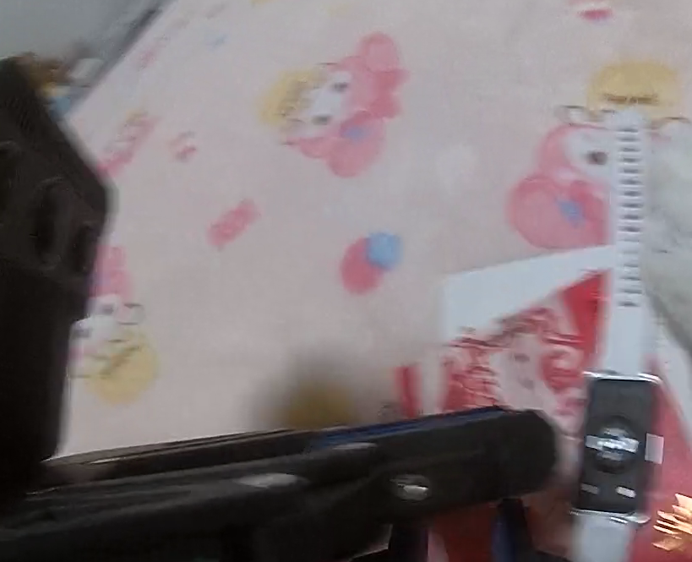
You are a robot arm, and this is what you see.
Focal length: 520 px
deeper object, the red paper packet seen at (683, 543) vs pixel (445, 112): pixel (445, 112)
pixel (643, 351) z-depth (inches): 5
